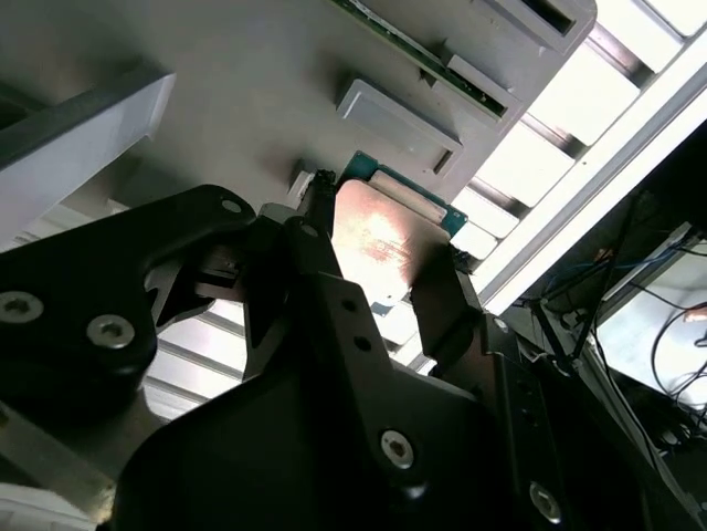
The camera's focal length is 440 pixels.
Can you tell how far pixel column 278, row 121 is from the camera? Answer in centimeters. Round it.
Answer:
Roughly 20 cm
From this vantage point, how far off is pixel column 641, row 337? Answer in centimeters. Round it.
Answer:
Roughly 124 cm
For this image, is pixel column 187, row 58 less than 40 cm away from the camera?
Answer:
Yep
quick check: pixel column 412, row 436 or pixel column 507, row 35 closer to cam?
Answer:
Pixel column 412, row 436
